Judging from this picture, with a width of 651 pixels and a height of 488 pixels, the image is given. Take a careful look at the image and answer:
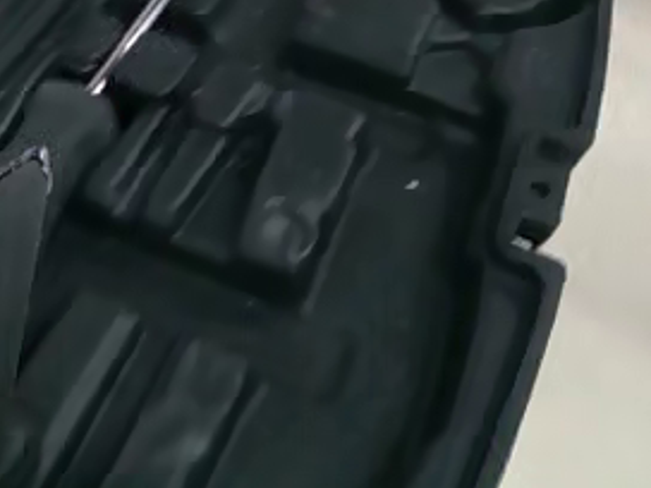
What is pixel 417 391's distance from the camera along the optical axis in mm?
214

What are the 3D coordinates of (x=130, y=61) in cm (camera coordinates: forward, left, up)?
(23.9, 5.0, 4.7)

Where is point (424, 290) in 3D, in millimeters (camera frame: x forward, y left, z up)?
(227, -23, -11)

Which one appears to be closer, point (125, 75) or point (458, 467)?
point (458, 467)

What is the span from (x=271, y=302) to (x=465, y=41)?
9.9 centimetres

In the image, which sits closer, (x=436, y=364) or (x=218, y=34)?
(x=436, y=364)

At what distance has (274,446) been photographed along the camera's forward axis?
20.4 centimetres

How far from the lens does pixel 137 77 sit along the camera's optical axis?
0.776 ft

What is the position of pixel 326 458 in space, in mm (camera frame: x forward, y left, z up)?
(204, 0, -44)

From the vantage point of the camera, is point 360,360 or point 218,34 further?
point 218,34

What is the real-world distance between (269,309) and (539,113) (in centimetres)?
8.9

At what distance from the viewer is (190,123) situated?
9.31 inches

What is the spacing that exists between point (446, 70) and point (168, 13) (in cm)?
7.9

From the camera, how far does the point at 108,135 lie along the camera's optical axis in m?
0.23

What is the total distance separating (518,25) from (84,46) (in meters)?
0.13

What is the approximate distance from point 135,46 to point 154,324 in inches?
2.98

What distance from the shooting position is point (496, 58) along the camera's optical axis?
0.867ft

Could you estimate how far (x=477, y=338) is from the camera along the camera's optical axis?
0.683ft

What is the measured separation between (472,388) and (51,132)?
112 mm

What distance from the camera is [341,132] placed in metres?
0.23

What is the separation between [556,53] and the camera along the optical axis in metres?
0.26
